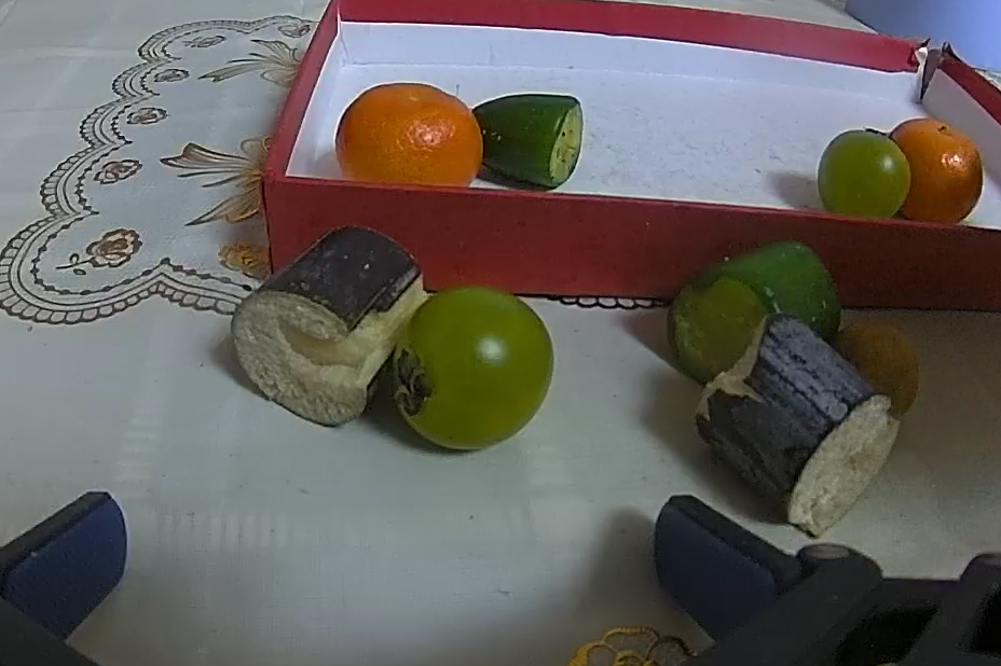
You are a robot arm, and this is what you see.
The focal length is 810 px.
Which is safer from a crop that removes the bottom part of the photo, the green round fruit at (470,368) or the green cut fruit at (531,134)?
the green cut fruit

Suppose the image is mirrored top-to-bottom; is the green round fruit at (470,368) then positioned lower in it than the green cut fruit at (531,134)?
no

